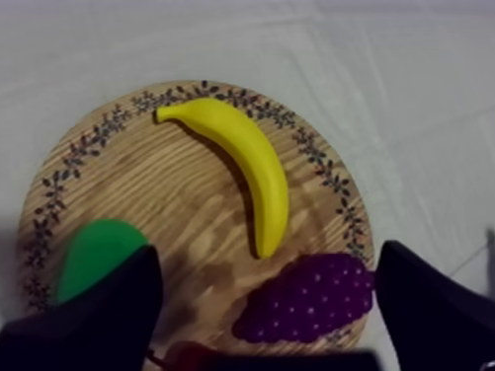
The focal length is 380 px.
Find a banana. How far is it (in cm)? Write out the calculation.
Pixel: (207, 114)
Opposite edges: (189, 101), (286, 227)
Size in pixels = sqrt((286 - 189)**2 + (227 - 101)**2) = 159 px
True size ~ 14.1 cm
Distance = focal length * true size / size in pixels = 380 * 14.1 / 159 = 33.7 cm
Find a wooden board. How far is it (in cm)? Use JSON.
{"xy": [131, 170], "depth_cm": 31.7}
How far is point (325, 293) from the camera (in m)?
0.308
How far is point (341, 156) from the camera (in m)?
0.399
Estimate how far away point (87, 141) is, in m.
0.302
